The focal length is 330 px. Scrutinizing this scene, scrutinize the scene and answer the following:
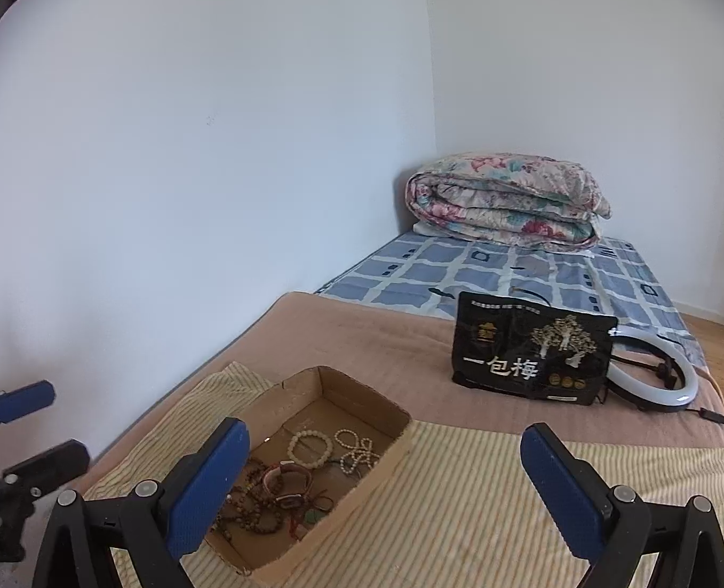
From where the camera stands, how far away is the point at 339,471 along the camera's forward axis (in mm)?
346

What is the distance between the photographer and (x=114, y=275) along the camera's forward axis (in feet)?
1.32

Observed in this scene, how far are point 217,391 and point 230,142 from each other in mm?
455

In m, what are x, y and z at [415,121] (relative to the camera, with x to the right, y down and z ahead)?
(0.218, -0.745, 1.258)

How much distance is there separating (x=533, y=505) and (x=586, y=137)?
1546 mm

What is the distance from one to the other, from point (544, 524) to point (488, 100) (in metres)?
1.62

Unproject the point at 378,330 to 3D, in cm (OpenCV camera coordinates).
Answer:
(3.2, 6.9, 62.9)

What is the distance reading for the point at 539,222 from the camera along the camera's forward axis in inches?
39.77

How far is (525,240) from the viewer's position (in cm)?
105.9

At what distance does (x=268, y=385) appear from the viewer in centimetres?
49.6

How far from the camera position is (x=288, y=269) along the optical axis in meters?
0.77

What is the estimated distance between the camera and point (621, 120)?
0.99m

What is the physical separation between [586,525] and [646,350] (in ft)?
2.20

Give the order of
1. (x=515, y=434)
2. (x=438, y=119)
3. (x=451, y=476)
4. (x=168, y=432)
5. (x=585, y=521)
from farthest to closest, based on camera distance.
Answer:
(x=438, y=119)
(x=168, y=432)
(x=515, y=434)
(x=451, y=476)
(x=585, y=521)

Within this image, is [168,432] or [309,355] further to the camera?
[309,355]

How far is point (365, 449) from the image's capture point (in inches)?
14.55

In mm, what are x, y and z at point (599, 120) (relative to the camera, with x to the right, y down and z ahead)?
(1060, -835, 1056)

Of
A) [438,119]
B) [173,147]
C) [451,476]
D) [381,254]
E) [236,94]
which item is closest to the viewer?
[451,476]

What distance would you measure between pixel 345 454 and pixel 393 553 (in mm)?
136

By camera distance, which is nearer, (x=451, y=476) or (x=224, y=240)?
(x=451, y=476)

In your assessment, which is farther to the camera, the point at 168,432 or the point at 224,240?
the point at 224,240

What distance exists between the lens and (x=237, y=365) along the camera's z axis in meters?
0.54

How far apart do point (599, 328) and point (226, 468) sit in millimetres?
448
